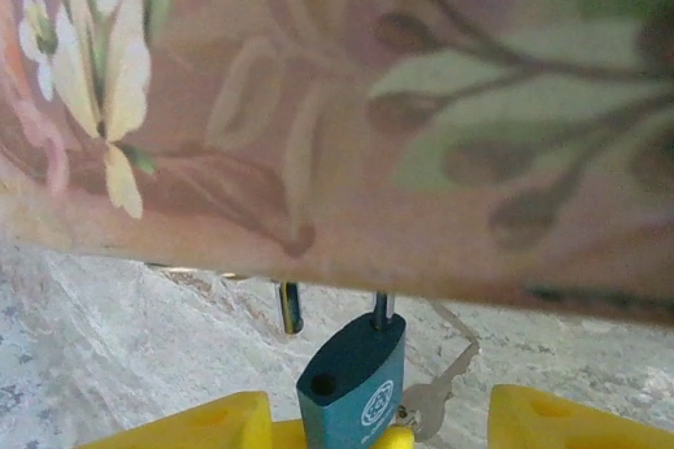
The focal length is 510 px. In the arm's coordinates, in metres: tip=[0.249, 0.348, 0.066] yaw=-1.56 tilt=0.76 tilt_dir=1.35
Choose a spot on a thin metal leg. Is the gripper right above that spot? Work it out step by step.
Thin metal leg: at (379, 306)
Spot straight below the gripper: (380, 413)
Gap right in the picture ≈ -0.006 m
Gap up in the picture ≈ 0.017 m
Picture right, in the arm's axes = (cos(yaw), sin(yaw)) = (cos(-1.56), sin(-1.56)) = (0.011, -1.000)
Picture up, in the arm's axes = (-sin(yaw), cos(yaw)) = (1.000, 0.011)
Move = gap right × picture right + gap up × picture up = -0.006 × (0.011, -1.000) + 0.017 × (1.000, 0.011) = (0.017, 0.006) m
Target = tip + move = (0.249, 0.348) + (0.017, 0.006) = (0.266, 0.354) m
Distance to move = √(0.017² + 0.006²) = 0.018 m
Lined up (within 0.02 m)? 0.018 < 0.02, so yes
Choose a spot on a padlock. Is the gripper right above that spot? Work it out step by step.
Padlock: at (349, 388)
Spot straight below the gripper: (380, 413)
Gap right in the picture ≈ -0.002 m
Gap up in the picture ≈ 0.008 m
Picture right, in the arm's axes = (cos(yaw), sin(yaw)) = (cos(-1.56), sin(-1.56)) = (0.011, -1.000)
Picture up, in the arm's axes = (-sin(yaw), cos(yaw)) = (1.000, 0.011)
Move = gap right × picture right + gap up × picture up = -0.002 × (0.011, -1.000) + 0.008 × (1.000, 0.011) = (0.008, 0.002) m
Target = tip + move = (0.249, 0.348) + (0.008, 0.002) = (0.257, 0.350) m
Distance to move = √(0.008² + 0.002²) = 0.008 m
Lined up (within 0.02 m)? 0.008 < 0.02, so yes
